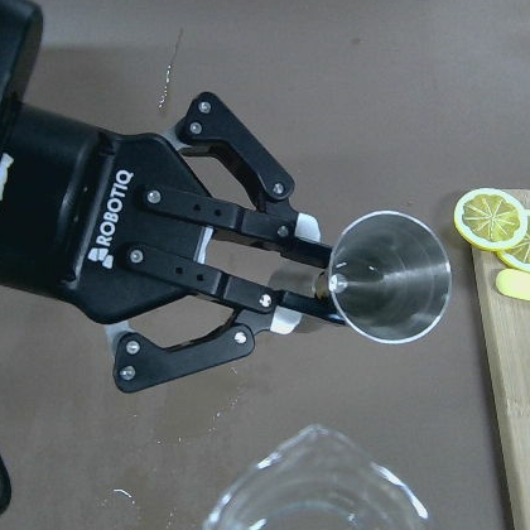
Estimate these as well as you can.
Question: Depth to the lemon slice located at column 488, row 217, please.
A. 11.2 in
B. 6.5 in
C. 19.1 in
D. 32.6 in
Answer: C

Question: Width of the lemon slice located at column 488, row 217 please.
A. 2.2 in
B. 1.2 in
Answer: A

